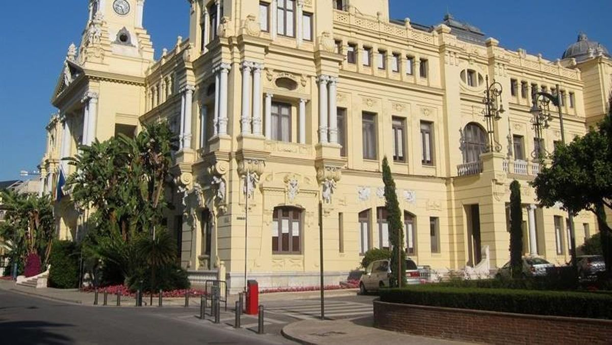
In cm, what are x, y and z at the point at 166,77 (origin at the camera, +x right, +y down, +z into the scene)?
(-1037, -699, 4409)

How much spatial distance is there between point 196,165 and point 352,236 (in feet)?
33.4

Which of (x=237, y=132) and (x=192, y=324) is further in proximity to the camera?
(x=237, y=132)

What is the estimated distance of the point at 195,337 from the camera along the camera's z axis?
51.5 ft

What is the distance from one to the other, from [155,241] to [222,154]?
6.24 meters

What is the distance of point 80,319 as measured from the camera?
19.4m

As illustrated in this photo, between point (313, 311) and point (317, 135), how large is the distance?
13939mm

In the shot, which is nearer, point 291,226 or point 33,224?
point 291,226

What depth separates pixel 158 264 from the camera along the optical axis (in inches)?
1105

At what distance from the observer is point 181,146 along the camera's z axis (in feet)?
120

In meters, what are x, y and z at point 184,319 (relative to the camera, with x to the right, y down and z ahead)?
(-4.13, 5.01, 20.31)

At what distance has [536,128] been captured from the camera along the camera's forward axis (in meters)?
37.4

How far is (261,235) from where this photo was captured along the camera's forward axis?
1248 inches

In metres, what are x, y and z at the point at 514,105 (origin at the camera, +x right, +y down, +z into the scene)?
(15.80, -5.07, 45.16)

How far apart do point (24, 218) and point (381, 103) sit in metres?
35.4

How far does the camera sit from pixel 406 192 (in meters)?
38.8

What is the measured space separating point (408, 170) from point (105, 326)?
25862mm

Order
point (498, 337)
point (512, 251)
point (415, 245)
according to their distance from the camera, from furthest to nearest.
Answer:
point (415, 245) → point (512, 251) → point (498, 337)

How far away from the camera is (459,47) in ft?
141

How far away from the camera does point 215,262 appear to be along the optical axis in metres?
31.6

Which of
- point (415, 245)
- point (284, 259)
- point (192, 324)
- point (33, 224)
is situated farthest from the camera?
point (33, 224)

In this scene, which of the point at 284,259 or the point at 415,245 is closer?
the point at 284,259

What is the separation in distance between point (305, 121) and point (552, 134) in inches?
915
